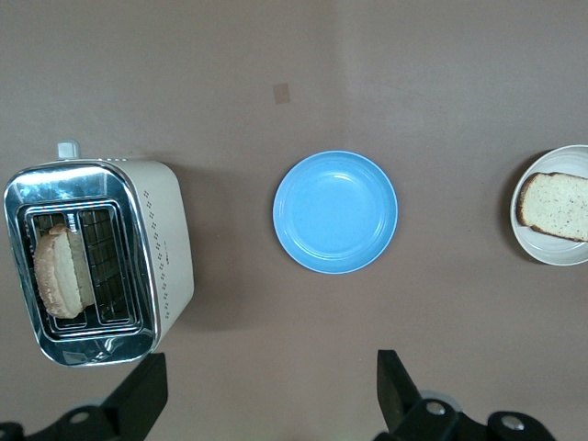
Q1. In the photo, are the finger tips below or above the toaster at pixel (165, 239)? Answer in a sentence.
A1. In the photo, the finger tips are below the toaster at pixel (165, 239).

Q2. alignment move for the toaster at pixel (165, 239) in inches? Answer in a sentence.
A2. Aiming the tool tip at the toaster at pixel (165, 239) without moving forward requires 6.4 inches to the left and 0.6 inches up.

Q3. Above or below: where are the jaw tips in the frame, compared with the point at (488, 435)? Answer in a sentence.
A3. In the frame, the jaw tips are above the point at (488, 435).

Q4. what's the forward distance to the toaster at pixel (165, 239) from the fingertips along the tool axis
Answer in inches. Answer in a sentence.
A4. The remaining forward travel before the fingers are even with the toaster at pixel (165, 239) is 12.1 inches.

